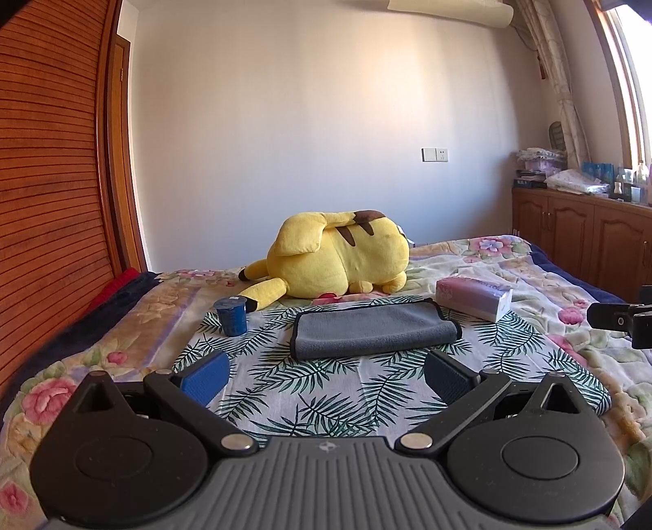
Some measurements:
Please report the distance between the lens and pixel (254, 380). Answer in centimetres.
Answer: 43.7 centimetres.
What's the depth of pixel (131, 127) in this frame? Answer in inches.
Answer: 57.8 inches.
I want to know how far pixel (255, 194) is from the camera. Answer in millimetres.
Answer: 1692 millimetres.
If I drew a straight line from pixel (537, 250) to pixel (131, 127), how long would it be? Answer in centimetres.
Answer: 232.0 centimetres.
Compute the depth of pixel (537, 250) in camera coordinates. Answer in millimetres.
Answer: 965 millimetres.
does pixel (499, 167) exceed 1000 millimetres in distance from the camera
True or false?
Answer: True.
